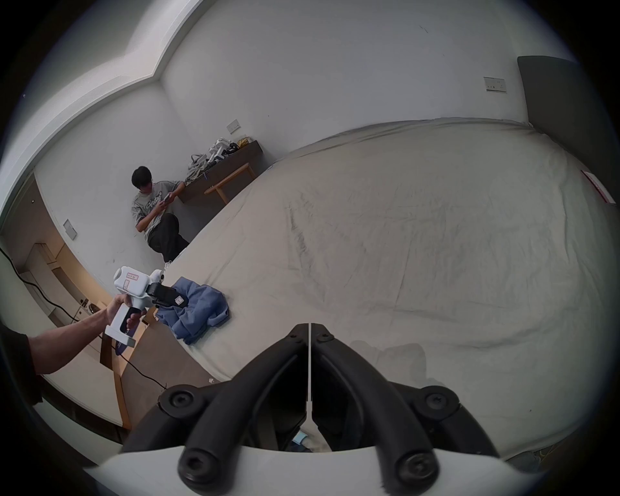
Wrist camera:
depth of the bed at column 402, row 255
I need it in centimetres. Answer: 27.0 cm
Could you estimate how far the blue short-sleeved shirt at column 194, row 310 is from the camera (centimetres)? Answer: 31.6 cm
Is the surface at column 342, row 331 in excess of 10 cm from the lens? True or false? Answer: true
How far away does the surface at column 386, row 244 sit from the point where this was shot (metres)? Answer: 0.301 m
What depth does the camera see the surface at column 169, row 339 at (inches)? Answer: 43.4 in
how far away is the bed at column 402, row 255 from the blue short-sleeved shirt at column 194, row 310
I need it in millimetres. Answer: 406 mm
